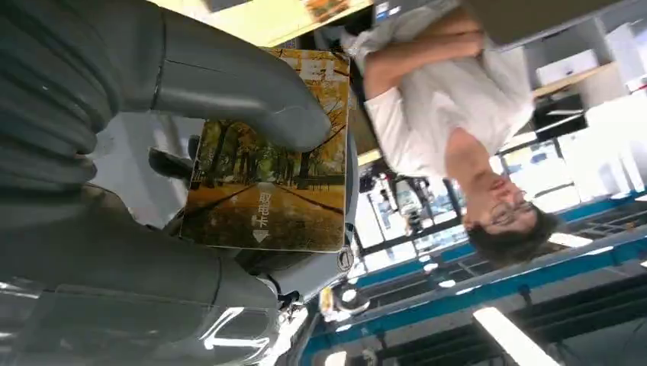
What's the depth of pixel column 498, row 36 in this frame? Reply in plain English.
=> Pixel column 498, row 36 has a depth from the camera of 0.21 meters.
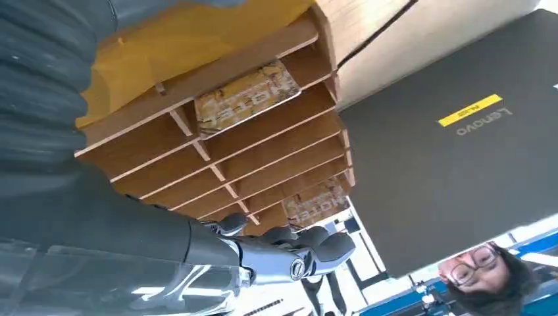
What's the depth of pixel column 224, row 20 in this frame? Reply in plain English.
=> Pixel column 224, row 20 has a depth from the camera of 0.17 meters.
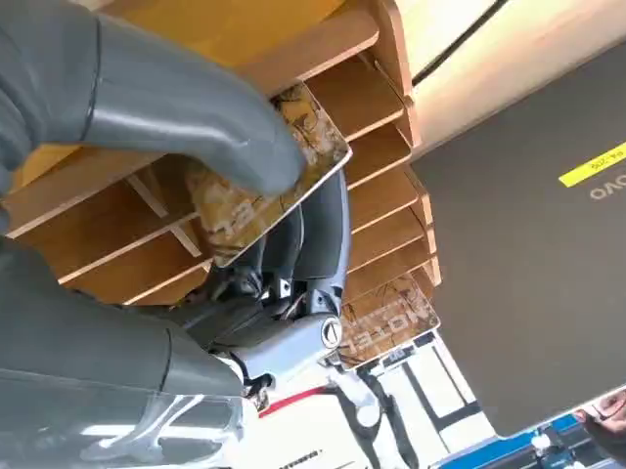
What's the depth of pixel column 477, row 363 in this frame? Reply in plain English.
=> Pixel column 477, row 363 has a depth from the camera of 0.27 meters.
